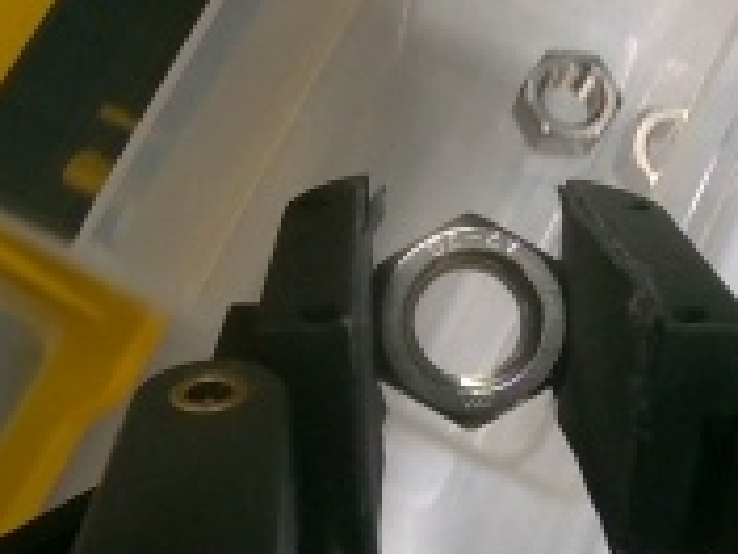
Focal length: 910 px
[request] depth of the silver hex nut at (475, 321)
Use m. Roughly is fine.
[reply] That's 0.23 meters.
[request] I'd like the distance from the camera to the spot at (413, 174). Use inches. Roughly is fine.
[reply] 9 inches from the camera.
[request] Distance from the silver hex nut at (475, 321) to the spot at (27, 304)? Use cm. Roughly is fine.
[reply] Just about 10 centimeters.
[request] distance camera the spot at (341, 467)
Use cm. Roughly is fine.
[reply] The spot at (341, 467) sits about 9 centimeters away.
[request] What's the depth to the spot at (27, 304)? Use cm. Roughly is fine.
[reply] Close to 18 centimeters.
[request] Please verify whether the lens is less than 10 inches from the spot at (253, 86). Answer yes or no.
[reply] Yes.
